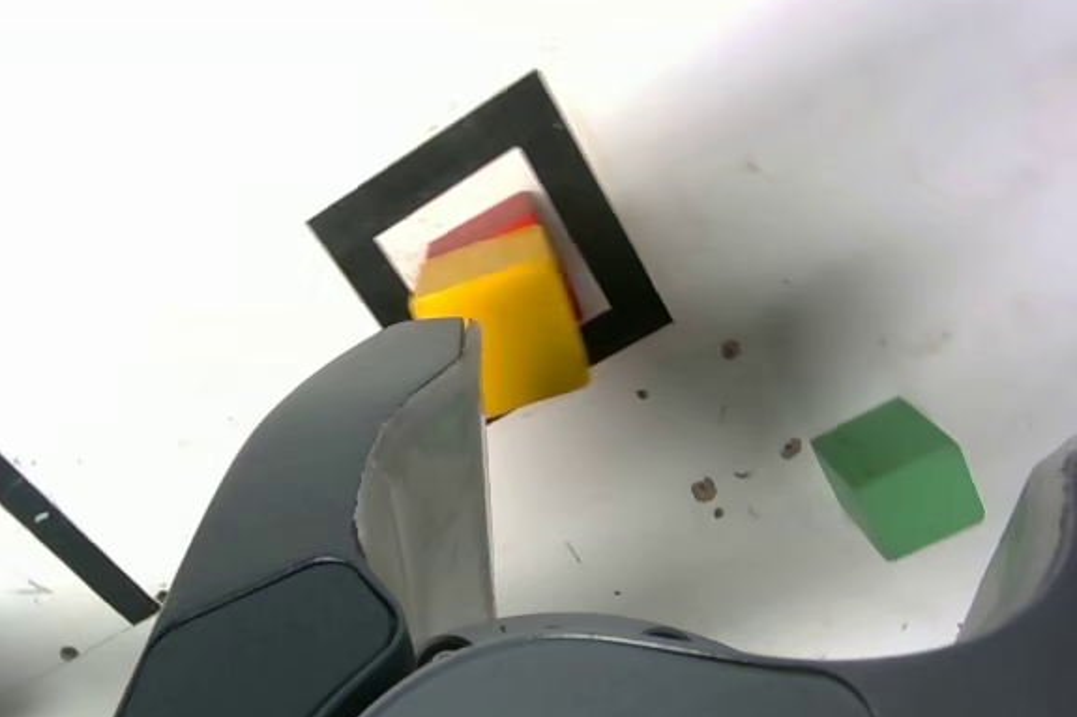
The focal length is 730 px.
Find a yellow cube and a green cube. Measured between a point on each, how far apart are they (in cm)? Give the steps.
Yellow cube: pixel (512, 322), depth ≈ 19.8 cm
Green cube: pixel (896, 476), depth ≈ 26.8 cm
Difference across the image ≈ 15.4 cm
Depth difference = 26.8 - 19.8 = 7.0 cm
Total distance = √(difference across the image² + depth difference²) = √(15.4² + 7.0²) = 16.9 cm
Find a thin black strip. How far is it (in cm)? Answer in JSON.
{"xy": [15, 491], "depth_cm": 31.7}
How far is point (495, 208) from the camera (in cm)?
26.4
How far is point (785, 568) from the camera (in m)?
0.335
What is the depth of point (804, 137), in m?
0.254
